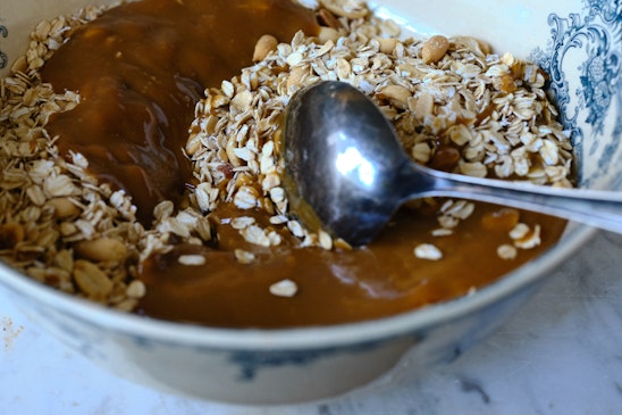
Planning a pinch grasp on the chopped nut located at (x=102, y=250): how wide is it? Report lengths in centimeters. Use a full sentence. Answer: The real width of the chopped nut located at (x=102, y=250) is roughly 0.7 cm.
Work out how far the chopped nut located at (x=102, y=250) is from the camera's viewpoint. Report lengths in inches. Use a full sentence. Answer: The chopped nut located at (x=102, y=250) lies at roughly 13.4 in from the camera.
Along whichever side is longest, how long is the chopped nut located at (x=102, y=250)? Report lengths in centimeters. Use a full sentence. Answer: Judging from the image, the chopped nut located at (x=102, y=250) is about 1.6 cm long.
